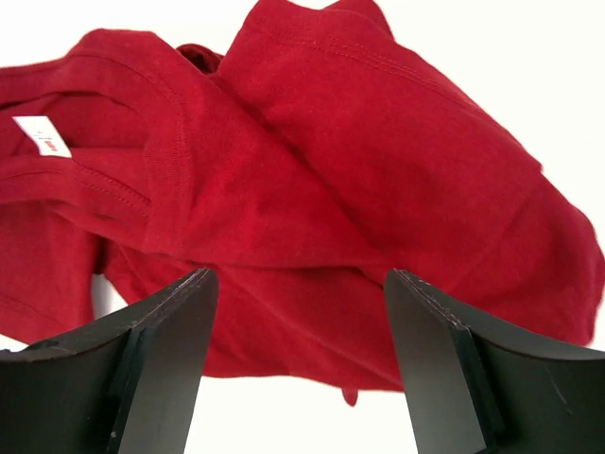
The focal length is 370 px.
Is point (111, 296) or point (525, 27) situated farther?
point (111, 296)

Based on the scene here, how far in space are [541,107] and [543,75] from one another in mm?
19

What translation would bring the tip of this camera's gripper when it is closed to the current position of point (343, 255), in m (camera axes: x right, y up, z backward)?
(0.022, 0.006, -0.039)

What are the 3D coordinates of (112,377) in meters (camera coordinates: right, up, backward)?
(-0.036, -0.029, -0.071)

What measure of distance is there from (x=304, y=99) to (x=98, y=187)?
0.428 feet

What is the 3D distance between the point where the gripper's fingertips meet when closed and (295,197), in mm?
55

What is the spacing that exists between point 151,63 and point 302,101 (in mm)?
88

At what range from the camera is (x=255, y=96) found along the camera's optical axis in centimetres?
21.1

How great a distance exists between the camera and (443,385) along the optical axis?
89mm

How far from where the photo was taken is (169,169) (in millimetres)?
199

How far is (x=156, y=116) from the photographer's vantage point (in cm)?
20.5

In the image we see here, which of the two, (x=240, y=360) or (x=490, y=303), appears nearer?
(x=490, y=303)

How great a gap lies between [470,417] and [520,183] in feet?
0.462

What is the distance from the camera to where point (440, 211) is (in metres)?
0.188

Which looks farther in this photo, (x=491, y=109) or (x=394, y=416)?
(x=394, y=416)

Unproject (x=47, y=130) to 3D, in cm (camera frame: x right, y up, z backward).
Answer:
(-14.6, 5.5, -21.3)

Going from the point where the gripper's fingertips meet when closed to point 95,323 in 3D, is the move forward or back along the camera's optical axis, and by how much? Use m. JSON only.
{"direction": "back", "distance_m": 0.059}

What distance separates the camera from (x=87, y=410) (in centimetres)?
6.3

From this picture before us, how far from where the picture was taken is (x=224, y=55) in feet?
0.760

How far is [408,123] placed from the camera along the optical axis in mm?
183

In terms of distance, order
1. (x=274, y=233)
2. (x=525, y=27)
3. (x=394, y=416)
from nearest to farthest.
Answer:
(x=274, y=233) < (x=525, y=27) < (x=394, y=416)

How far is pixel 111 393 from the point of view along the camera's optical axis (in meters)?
0.070

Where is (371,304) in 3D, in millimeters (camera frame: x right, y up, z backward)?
(39, -42, -199)

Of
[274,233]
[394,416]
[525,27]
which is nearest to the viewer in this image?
[274,233]

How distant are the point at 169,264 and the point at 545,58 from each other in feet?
0.873

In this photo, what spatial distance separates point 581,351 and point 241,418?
25.9cm

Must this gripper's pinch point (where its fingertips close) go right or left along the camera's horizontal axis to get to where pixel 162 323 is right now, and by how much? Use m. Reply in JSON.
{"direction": "left", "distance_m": 0.035}
